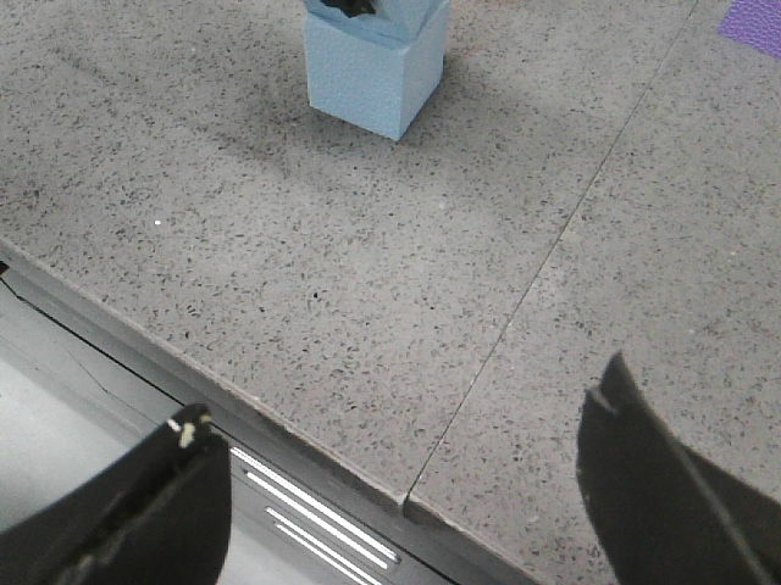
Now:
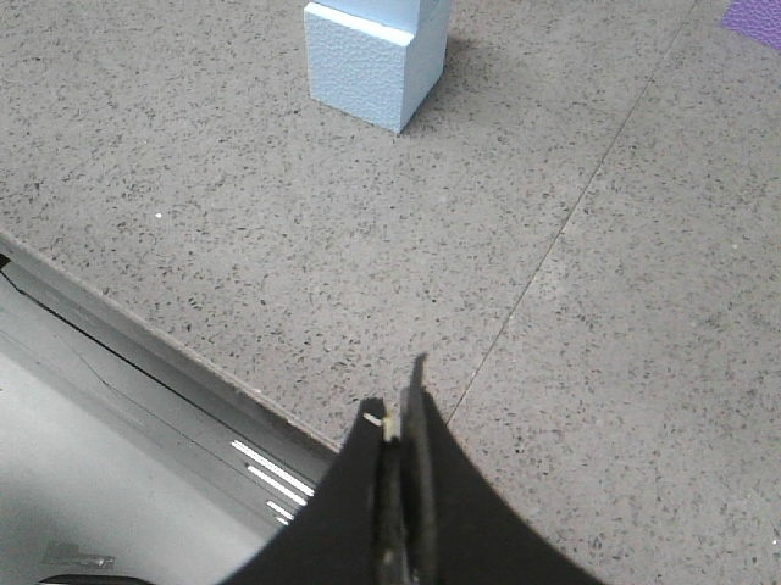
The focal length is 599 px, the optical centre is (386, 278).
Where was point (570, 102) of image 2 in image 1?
[568, 110]
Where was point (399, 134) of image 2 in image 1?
[398, 141]
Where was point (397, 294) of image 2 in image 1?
[395, 301]
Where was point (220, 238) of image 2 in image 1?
[218, 245]
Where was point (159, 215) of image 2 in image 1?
[158, 222]
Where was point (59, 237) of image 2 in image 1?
[58, 244]
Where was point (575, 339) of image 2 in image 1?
[573, 346]
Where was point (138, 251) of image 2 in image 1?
[137, 258]
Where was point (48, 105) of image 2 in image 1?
[47, 112]
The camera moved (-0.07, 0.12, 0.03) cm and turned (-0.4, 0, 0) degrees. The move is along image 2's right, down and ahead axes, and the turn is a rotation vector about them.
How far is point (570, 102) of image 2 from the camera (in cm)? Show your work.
In image 1: (568, 110)
Lens distortion: small
Corrected for the turn = (568, 110) rotated by (0.4, 0, 0) degrees = (568, 105)
Disparity in y = 105 - 102 = 3 px, too small to triangulate
Depth ≈ 36.9 cm
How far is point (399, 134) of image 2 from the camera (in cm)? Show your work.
In image 1: (398, 141)
Lens distortion: small
Corrected for the turn = (398, 141) rotated by (0.4, 0, 0) degrees = (398, 137)
Disparity in y = 137 - 134 = 3 px, too small to triangulate
Depth ≈ 34.8 cm
